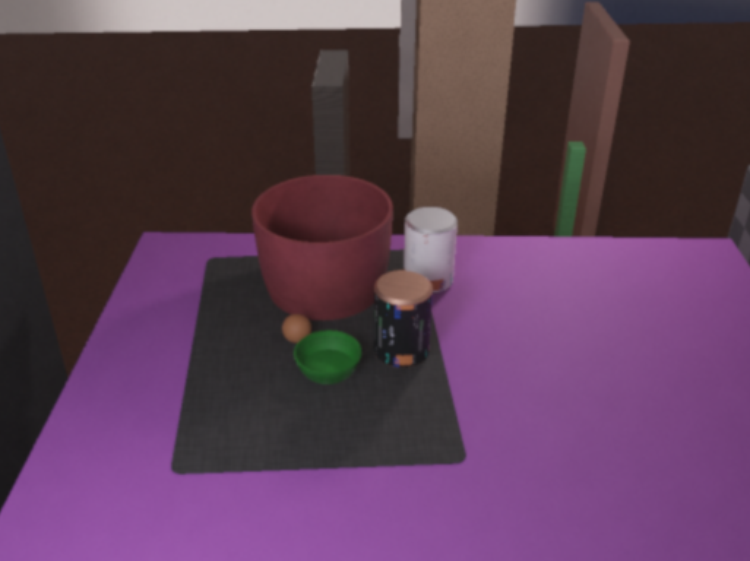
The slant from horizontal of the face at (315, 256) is 89 degrees.
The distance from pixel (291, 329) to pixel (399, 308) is 6.5 inches.
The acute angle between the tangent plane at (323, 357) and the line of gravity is 88 degrees.
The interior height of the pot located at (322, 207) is 5.3 inches.
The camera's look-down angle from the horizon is 35 degrees.
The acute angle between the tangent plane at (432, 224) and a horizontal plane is 2 degrees.
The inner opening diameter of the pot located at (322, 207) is 7.5 inches.
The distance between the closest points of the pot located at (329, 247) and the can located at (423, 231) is 0.8 inches.
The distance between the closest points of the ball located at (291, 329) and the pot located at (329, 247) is 0.9 inches.
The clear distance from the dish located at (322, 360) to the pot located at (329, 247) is 1.9 inches.
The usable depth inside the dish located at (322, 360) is 0.9 inches.
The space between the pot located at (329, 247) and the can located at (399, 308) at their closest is 2.1 inches.
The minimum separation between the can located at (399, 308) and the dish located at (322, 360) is 0.8 inches.
